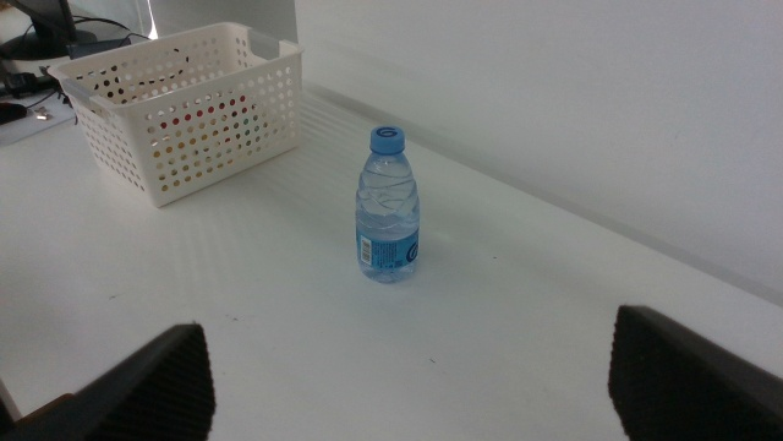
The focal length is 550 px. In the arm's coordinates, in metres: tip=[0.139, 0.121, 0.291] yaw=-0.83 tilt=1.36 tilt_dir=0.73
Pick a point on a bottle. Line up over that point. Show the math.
Bottle: at (387, 195)
Spot straight below the gripper: below the picture
Offset right in the picture ≈ -0.004 m
Offset up in the picture ≈ 0.372 m
Picture right, in the arm's axes = (cos(yaw), sin(yaw)) = (cos(-0.83), sin(-0.83)) = (0.675, -0.738)
Picture up, in the arm's axes = (-sin(yaw), cos(yaw)) = (0.738, 0.675)
Move = offset right × picture right + offset up × picture up = -0.004 × (0.675, -0.738) + 0.372 × (0.738, 0.675) = (0.272, 0.254) m
Target = tip + move = (0.139, 0.121) + (0.272, 0.254) = (0.411, 0.375) m
Distance to move = √(0.272² + 0.254²) = 0.372 m
Already lined up (within 0.02 m)? 0.372 ≥ 0.02, so no
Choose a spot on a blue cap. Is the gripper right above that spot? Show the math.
Blue cap: at (387, 136)
Spot straight below the gripper: below the picture
Offset right in the picture ≈ -0.006 m
Offset up in the picture ≈ 0.394 m
Picture right, in the arm's axes = (cos(yaw), sin(yaw)) = (cos(-0.83), sin(-0.83)) = (0.675, -0.738)
Picture up, in the arm's axes = (-sin(yaw), cos(yaw)) = (0.738, 0.675)
Move = offset right × picture right + offset up × picture up = -0.006 × (0.675, -0.738) + 0.394 × (0.738, 0.675) = (0.287, 0.270) m
Target = tip + move = (0.139, 0.121) + (0.287, 0.270) = (0.426, 0.391) m
Distance to move = √(0.287² + 0.270²) = 0.394 m
Lined up (within 0.02 m)? 0.394 ≥ 0.02, so no
